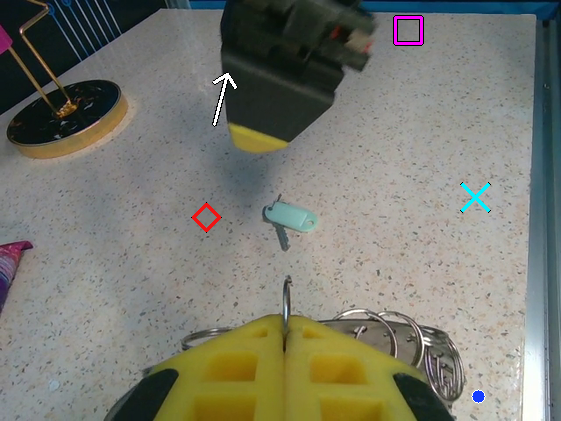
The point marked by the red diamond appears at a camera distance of 32.2 centimetres.
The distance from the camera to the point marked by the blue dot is 19.7 centimetres.
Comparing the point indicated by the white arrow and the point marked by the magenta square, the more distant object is the point marked by the magenta square.
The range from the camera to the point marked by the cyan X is 28.8 centimetres.
